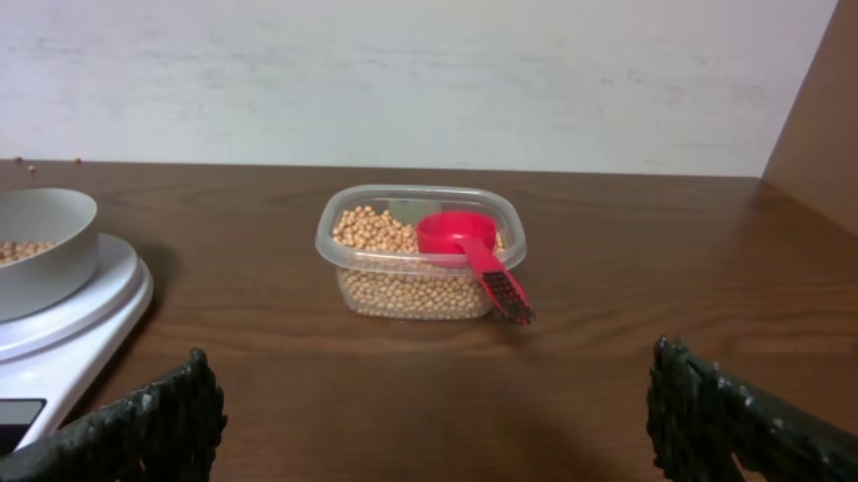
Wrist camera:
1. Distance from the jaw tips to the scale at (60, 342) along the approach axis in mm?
156 millimetres.
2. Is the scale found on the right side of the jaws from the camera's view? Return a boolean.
False
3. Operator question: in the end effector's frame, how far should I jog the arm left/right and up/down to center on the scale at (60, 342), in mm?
Left 240 millimetres, then down 108 millimetres.
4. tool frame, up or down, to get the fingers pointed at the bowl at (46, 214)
Down.
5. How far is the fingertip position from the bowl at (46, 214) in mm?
381 millimetres.
